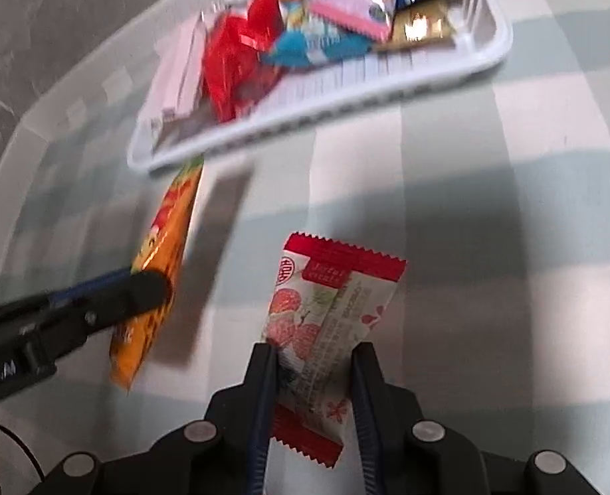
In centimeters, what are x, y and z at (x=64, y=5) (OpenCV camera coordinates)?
(-28.5, -28.5, 35.3)

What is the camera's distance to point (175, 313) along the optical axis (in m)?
0.24

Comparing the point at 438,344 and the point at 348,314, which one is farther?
the point at 438,344

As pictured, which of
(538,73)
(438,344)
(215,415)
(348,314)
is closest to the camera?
(215,415)

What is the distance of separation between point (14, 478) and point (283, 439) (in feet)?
1.23

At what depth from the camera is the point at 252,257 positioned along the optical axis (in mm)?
224

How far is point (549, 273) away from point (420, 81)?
0.11 m

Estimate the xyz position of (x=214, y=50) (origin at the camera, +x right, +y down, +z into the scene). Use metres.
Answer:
(-0.061, -0.132, 0.243)

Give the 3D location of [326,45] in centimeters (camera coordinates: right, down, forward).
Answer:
(1.3, -12.3, 22.4)

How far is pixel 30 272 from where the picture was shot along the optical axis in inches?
15.19

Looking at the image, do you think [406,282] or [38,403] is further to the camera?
[38,403]

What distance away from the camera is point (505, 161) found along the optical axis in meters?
0.17

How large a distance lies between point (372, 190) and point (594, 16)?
18.2cm

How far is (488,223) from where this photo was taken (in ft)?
0.54

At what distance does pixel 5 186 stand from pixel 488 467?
2.198ft

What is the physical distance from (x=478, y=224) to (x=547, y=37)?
129 millimetres

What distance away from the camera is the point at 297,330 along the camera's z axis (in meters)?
0.12

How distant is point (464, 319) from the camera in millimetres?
154

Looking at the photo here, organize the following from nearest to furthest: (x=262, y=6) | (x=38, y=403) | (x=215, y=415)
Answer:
(x=215, y=415), (x=262, y=6), (x=38, y=403)

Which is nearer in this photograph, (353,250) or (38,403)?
(353,250)

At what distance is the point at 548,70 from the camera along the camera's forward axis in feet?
0.57

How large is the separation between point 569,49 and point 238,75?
19.8 centimetres

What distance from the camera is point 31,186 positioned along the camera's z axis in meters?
0.50
